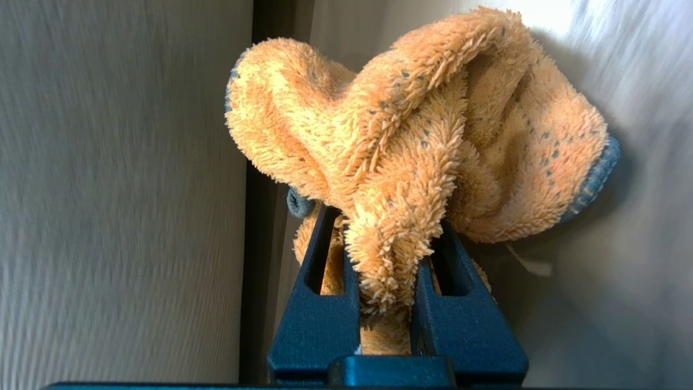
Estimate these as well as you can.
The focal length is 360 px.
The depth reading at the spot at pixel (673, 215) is 0.085 m.
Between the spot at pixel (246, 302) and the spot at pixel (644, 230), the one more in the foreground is the spot at pixel (644, 230).
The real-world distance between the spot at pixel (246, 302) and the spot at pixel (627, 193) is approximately 0.202 m.
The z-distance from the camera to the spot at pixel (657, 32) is 0.095 m.
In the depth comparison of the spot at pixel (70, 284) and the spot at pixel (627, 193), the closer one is the spot at pixel (627, 193).
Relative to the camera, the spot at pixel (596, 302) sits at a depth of 0.101 m.
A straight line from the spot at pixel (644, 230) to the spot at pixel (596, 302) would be 0.026 m long.
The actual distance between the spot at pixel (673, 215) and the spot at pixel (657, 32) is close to 0.050 m.
